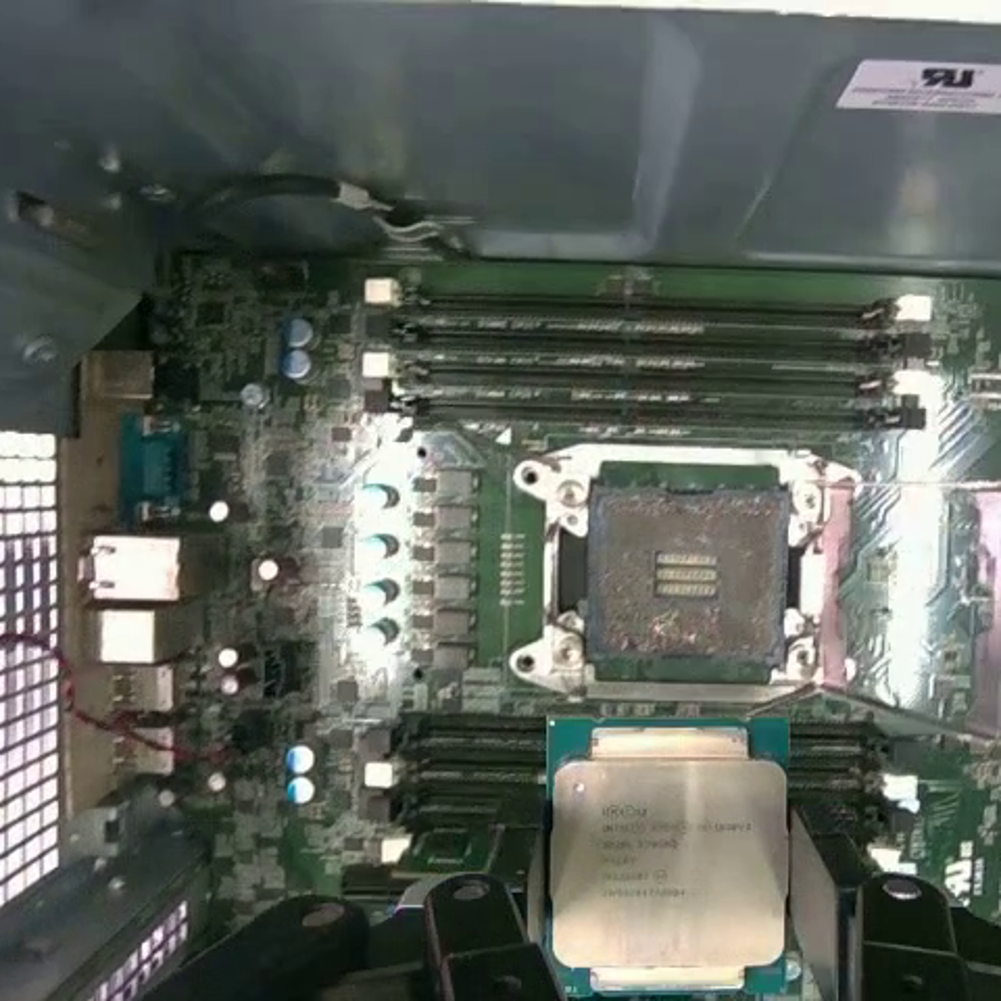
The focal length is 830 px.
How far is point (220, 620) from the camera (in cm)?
24.7
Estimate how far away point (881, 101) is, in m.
0.140
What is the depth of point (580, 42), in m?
0.125
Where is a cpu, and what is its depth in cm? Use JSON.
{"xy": [668, 856], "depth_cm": 14.4}
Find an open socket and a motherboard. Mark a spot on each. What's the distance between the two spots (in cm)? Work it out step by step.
Open socket: pixel (682, 574), depth ≈ 24.6 cm
Motherboard: pixel (270, 376), depth ≈ 24.5 cm
Difference in the image plane ≈ 13.7 cm
Depth difference = 24.6 - 24.5 = 0.1 cm
Total distance = sqrt(difference in the image plane^2 + depth difference^2) = sqrt(13.7^2 + 0.1^2) = 13.7 cm
